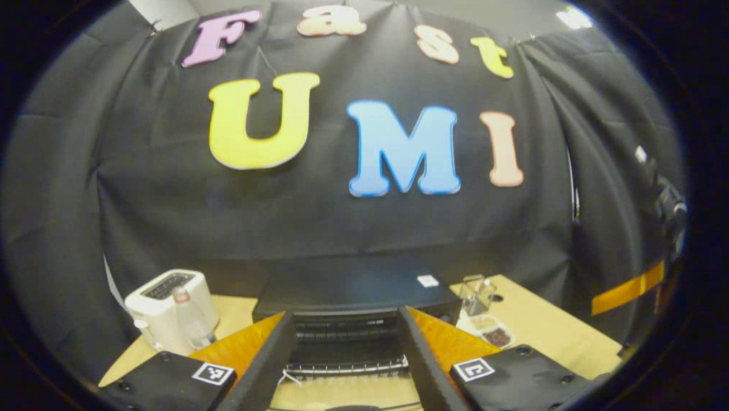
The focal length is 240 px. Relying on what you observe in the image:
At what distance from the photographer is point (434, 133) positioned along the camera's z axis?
68.7 cm

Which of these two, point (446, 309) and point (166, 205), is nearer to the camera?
point (446, 309)

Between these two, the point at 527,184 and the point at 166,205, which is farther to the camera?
the point at 527,184

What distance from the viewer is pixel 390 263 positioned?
535 millimetres

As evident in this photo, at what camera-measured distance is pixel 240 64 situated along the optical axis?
561mm

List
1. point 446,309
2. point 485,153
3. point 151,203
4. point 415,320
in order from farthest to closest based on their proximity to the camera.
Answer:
point 485,153, point 151,203, point 446,309, point 415,320

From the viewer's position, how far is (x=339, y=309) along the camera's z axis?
1.069 feet

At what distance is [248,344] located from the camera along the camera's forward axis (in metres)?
0.090

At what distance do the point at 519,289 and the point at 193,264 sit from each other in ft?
3.673

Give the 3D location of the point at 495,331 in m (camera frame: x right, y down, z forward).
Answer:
(0.344, 0.350, 0.428)

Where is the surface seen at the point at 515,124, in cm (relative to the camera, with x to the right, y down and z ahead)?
(62.8, -37.7, 74.3)

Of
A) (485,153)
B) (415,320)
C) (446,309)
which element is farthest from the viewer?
(485,153)

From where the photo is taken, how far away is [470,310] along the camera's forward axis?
0.529 m

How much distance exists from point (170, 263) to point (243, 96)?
0.686m

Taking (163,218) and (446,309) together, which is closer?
(446,309)

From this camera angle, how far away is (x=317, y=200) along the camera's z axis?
0.643 metres

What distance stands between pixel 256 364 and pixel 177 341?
471 millimetres

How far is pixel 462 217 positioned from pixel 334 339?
570mm

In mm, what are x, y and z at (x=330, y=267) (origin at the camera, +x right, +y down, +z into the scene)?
(-76, 161, 508)

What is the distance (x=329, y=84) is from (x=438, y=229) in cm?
62.4

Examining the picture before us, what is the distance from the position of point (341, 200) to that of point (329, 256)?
195mm

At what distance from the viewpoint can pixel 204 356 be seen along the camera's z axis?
67mm

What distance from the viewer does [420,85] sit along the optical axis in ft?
2.210
